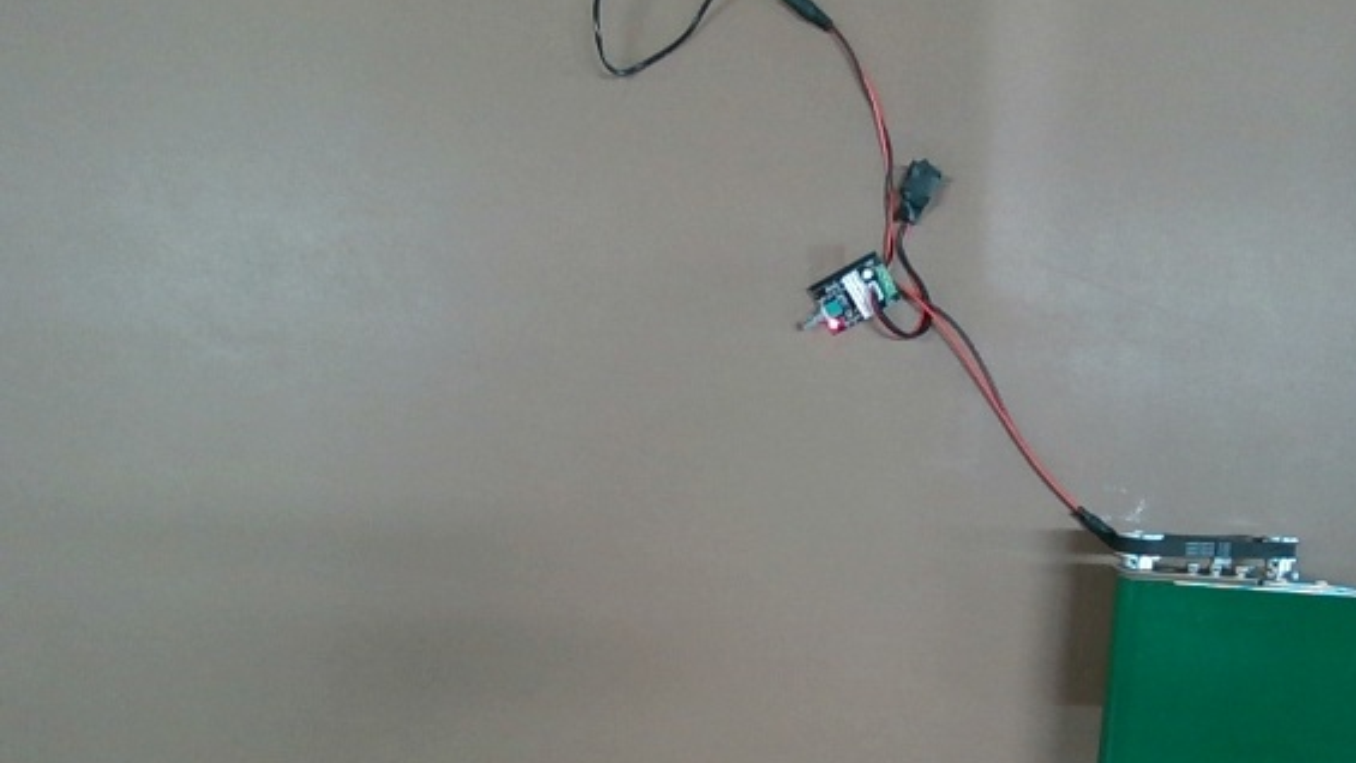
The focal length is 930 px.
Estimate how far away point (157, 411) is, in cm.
61.1
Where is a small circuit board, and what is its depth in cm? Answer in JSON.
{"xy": [850, 293], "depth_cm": 59.6}
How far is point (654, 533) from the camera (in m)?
0.615
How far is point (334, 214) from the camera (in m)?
0.603
